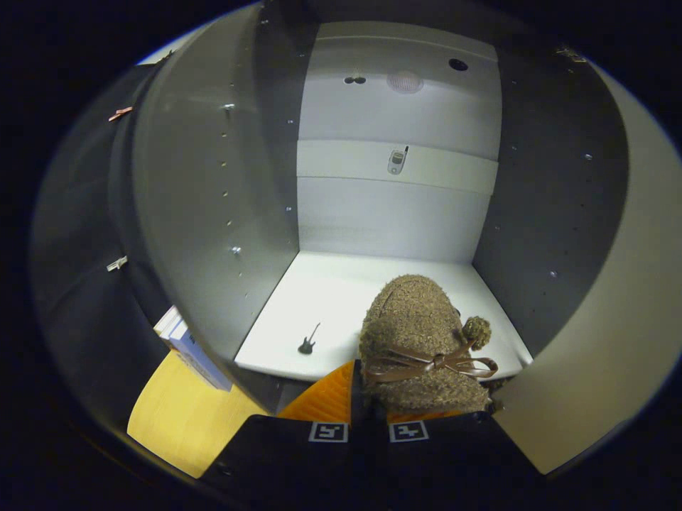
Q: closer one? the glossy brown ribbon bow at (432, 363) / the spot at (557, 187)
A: the glossy brown ribbon bow at (432, 363)
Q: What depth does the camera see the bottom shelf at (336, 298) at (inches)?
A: 11.8 in
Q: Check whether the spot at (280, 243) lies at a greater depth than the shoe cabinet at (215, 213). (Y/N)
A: Y
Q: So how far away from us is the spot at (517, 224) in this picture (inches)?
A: 10.2 in
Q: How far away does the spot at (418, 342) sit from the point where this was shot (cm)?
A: 12.0 cm
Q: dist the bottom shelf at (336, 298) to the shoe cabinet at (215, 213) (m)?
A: 0.190 m
